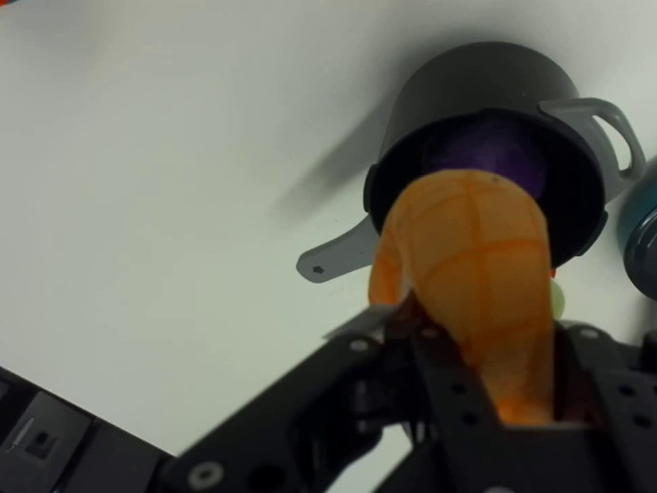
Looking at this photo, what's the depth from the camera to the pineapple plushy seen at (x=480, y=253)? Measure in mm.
It's about 133 mm away.

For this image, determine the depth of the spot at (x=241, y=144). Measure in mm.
Roughly 354 mm from the viewpoint.

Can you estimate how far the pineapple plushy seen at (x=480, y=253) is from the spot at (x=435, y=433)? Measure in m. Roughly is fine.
About 0.06 m apart.

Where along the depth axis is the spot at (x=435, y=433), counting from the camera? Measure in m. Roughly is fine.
Around 0.09 m.

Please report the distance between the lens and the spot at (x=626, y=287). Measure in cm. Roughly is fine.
The camera is 38 cm from the spot at (x=626, y=287).

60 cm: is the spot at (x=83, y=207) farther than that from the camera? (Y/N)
N

